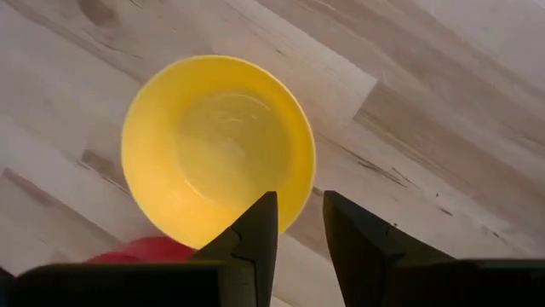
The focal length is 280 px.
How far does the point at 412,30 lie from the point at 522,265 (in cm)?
19.4

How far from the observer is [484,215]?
0.21 m

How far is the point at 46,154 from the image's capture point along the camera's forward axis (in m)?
0.23

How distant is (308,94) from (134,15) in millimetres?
144

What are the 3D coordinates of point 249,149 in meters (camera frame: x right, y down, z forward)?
(-0.022, -0.005, 0.211)

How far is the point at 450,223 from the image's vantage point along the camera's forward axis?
211 mm

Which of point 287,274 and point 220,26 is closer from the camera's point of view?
point 220,26

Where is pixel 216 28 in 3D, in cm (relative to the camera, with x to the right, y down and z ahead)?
(-4.6, -9.3, 20.1)

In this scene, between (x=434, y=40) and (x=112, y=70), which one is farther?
(x=112, y=70)

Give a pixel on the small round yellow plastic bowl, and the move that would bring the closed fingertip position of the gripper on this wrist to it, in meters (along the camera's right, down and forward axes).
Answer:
(218,146), offset (-0.057, -0.026, 0.104)

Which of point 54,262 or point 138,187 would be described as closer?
point 138,187

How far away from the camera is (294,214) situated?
0.521 ft

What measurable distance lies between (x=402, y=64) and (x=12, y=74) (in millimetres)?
307

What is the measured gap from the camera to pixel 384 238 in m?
0.07

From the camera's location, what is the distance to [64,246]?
248 millimetres

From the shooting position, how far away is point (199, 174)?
0.694 feet

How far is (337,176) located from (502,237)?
0.444 ft

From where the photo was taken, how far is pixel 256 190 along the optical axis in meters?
0.21
